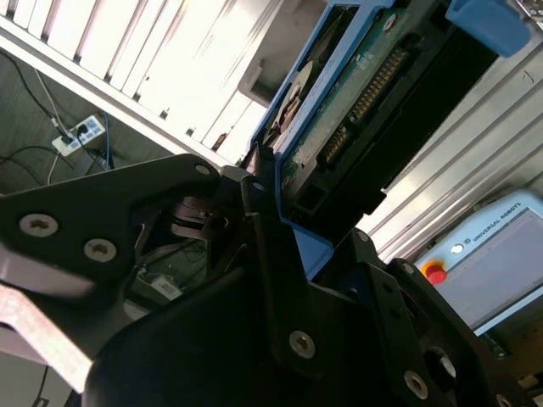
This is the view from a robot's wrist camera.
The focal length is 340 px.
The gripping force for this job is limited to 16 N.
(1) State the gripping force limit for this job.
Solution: 16 N
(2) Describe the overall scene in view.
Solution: A black gripper with exposed screws reaches toward a blue-edged device that holds a green circuit board and a dark connector. Beneath it is a shiny, ridged metal surface, and a light blue control tablet sits off to the right. Cables and a white power strip lie on the dark floor at the upper left.
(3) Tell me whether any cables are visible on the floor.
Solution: Yes, there are cables on the floor at the left.
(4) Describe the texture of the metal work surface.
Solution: Parallel ridges and grooves
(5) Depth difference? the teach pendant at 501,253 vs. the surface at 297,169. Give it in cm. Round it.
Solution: Approximately 38 centimetres
